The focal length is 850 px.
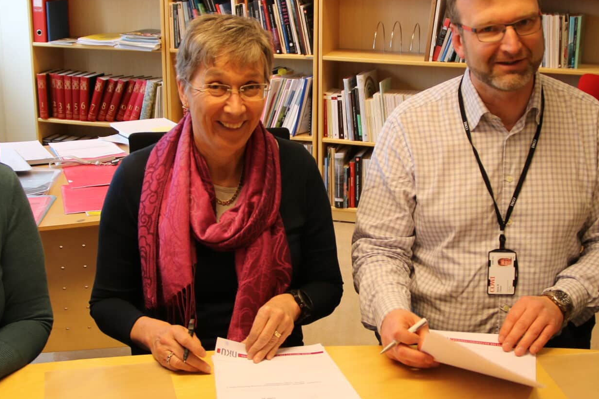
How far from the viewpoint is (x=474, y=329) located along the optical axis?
6.40 ft

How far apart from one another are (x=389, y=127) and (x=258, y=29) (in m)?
0.40

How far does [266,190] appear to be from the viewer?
1.88 metres

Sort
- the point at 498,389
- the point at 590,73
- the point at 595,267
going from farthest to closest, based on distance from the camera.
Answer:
the point at 590,73 > the point at 595,267 > the point at 498,389

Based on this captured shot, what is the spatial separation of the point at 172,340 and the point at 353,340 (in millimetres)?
1979

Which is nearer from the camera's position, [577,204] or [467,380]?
[467,380]

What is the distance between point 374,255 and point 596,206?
53 cm

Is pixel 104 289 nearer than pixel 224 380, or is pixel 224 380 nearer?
pixel 224 380

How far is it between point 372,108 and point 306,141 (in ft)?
1.62

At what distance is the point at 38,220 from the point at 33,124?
332 centimetres

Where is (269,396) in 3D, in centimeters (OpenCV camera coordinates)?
(-5, 34, 146)

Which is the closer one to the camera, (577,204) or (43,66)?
(577,204)

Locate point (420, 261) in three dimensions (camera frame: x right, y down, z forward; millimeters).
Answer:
(283, 145, 1974)

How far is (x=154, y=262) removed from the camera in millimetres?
1843

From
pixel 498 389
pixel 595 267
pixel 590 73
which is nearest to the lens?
pixel 498 389

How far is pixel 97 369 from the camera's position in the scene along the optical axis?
1571 millimetres

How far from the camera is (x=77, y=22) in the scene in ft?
18.0

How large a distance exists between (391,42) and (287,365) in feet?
11.9

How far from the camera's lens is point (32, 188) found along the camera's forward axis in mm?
2816

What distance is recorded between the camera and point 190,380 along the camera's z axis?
1.52m

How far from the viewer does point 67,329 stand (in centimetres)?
276

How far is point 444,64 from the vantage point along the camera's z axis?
15.0 ft

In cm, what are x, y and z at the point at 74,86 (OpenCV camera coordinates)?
(-137, -69, 527)
